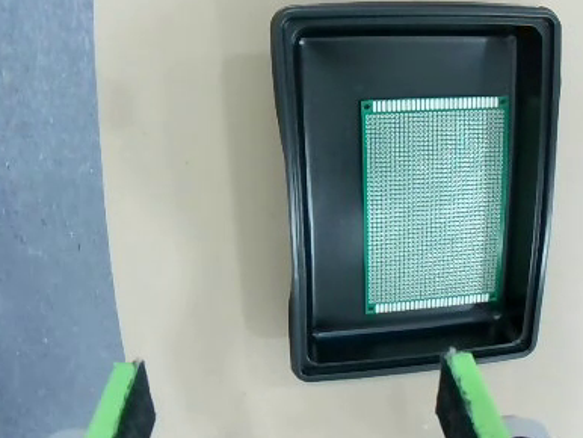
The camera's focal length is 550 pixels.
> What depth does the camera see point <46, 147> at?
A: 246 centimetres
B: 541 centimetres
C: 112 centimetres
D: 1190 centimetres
C
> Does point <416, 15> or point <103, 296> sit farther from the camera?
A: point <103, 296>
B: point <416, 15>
A
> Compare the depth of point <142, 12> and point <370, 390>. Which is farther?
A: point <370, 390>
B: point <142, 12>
A
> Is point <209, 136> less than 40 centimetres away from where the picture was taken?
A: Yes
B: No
A
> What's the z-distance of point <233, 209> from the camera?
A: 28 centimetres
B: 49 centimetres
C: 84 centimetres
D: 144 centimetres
A
